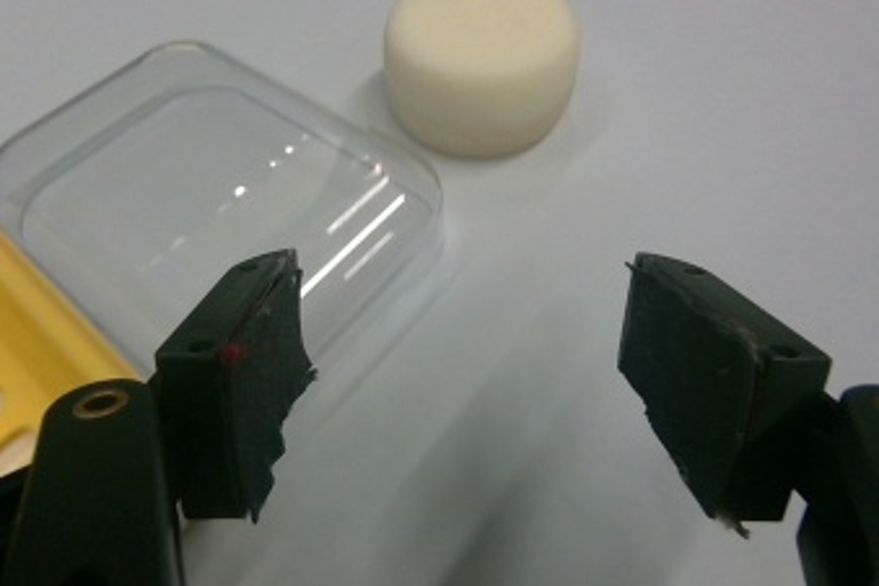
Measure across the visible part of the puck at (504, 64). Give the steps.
Real size: about 6.0 cm
Opposite edges: (385, 64), (576, 64)
Size in the image = 576 - 385 = 191 px
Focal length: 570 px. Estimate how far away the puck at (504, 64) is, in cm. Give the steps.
Depth = focal length * real size / size in the image = 570 * 6.0 / 191 = 17.9 cm
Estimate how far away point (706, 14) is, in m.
0.232
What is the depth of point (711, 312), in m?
0.079
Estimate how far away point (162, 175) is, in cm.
19.9
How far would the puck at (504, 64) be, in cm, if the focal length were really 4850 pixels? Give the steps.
Depth = focal length * real size / size in the image = 4850 * 6.0 / 191 = 152.4 cm
